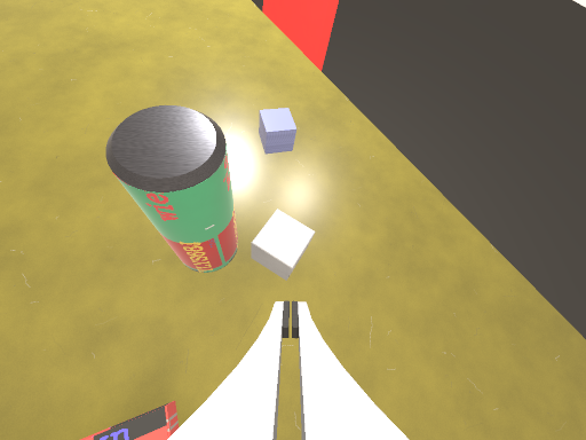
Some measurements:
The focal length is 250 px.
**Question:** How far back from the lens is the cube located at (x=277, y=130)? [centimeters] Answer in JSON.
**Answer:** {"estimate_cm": 26.8}

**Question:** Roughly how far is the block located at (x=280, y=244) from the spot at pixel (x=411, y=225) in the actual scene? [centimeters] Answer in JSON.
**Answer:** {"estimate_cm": 15.9}

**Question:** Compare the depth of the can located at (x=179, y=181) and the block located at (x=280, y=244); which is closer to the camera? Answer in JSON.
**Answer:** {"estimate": "can"}

